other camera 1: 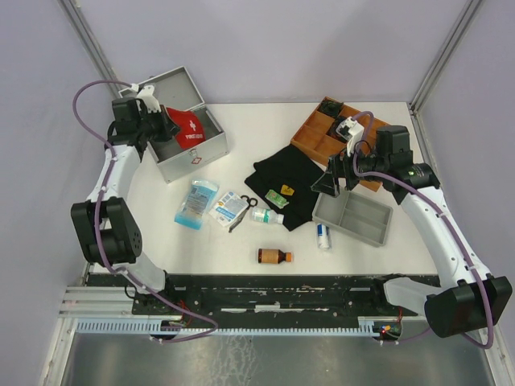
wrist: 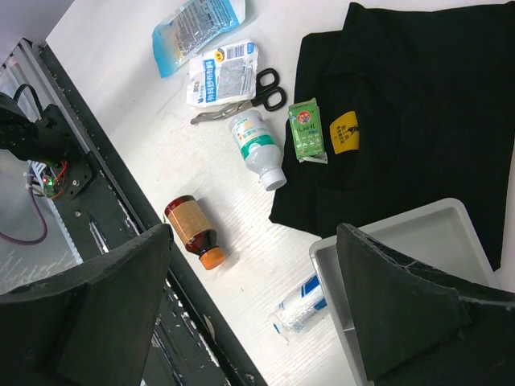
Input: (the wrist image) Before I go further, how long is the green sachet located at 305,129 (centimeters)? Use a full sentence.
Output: The longest side of the green sachet located at 305,129 is approximately 7.0 cm.
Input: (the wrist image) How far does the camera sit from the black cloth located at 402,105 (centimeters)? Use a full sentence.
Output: The distance between the lens and the black cloth located at 402,105 is 33.1 cm.
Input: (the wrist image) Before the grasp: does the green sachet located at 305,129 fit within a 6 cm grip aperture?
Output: yes
